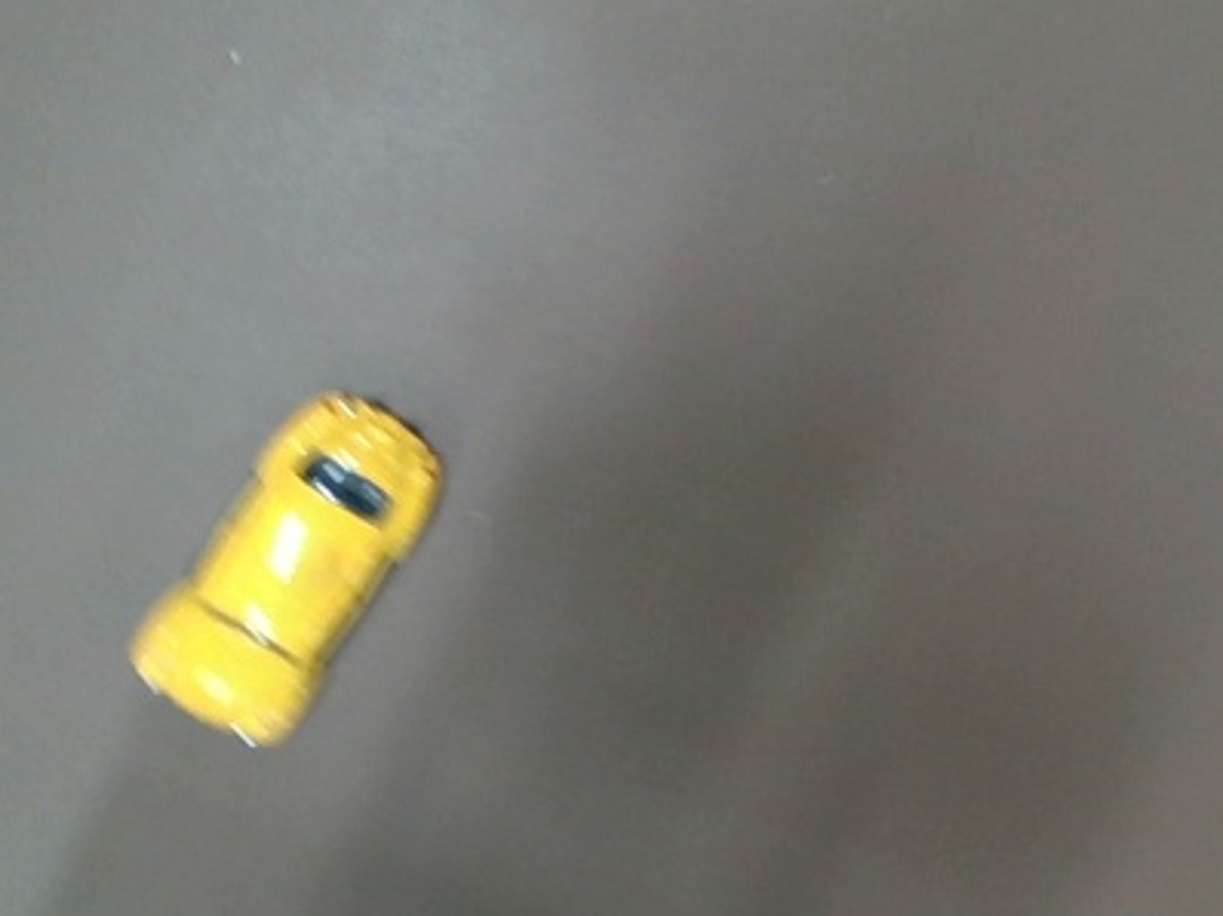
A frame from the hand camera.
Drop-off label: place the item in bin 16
the car seen at column 290, row 567 how wide
Report lengths in centimetres. Reply in plain English. -> A grasp on the car seen at column 290, row 567 requires a jaw opening of about 4.7 centimetres.
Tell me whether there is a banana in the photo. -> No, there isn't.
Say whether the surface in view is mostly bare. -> Yes, most of the surface is empty.
Give an estimate of the overall length of the car seen at column 290, row 567. Report lengths in centimetres. Reply in plain English. -> In the real world, the longest dimension of the car seen at column 290, row 567 is about 10.5 centimetres.
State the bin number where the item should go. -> Bin 16
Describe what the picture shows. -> A slightly blurry yellow toy car sits on a plain gray-brown surface with soft shadows across it.
